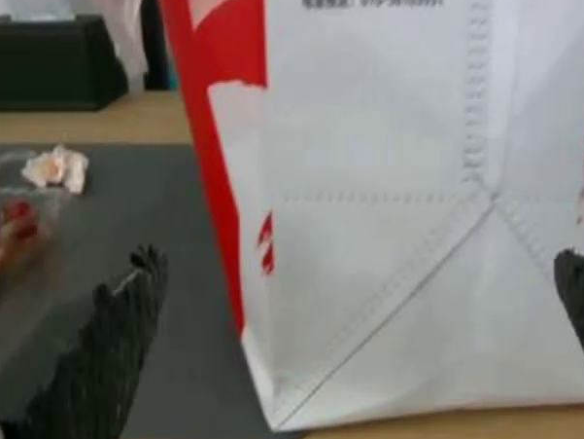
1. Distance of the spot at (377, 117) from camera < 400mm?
yes
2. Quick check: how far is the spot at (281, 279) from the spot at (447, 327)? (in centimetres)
8.1cm
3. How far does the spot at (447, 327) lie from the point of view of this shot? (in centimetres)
22.0cm
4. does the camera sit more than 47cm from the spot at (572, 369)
no
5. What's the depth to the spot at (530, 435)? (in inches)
9.3in
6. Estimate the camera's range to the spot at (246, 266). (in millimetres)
235mm
